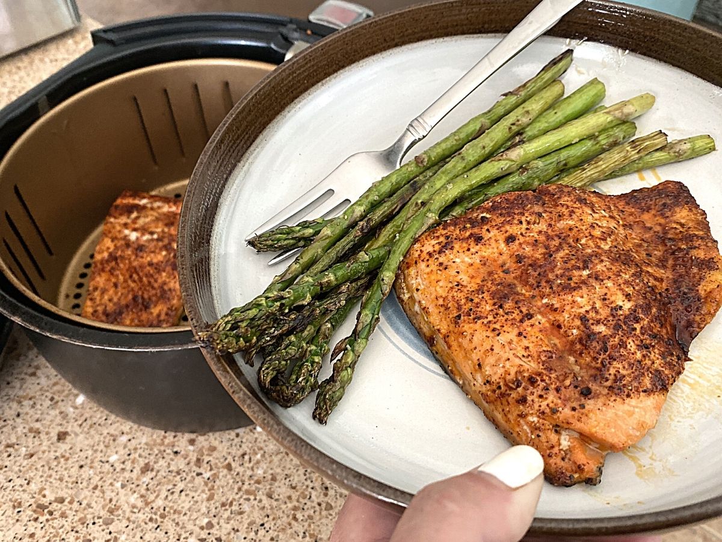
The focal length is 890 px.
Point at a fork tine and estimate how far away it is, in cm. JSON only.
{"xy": [293, 209], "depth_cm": 38.2}
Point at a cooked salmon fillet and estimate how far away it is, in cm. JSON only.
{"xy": [137, 264], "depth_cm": 51.4}
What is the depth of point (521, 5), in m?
0.421
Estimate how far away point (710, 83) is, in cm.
40.1
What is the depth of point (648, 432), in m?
0.327
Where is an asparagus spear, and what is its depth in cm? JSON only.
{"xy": [432, 215], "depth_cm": 36.5}
